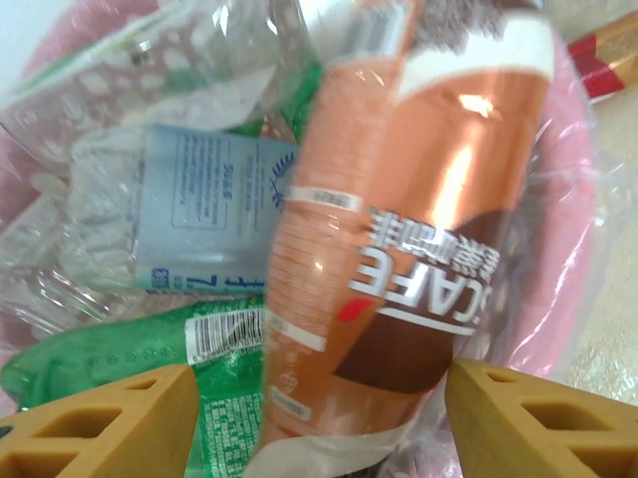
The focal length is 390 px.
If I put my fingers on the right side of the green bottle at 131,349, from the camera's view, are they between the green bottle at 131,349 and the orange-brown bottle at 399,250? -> yes
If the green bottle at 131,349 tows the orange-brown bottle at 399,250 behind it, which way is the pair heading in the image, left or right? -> left
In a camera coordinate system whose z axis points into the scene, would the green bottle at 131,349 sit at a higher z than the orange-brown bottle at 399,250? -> yes
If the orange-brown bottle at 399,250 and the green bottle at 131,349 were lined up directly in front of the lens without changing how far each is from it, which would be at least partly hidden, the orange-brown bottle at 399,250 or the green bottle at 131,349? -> the green bottle
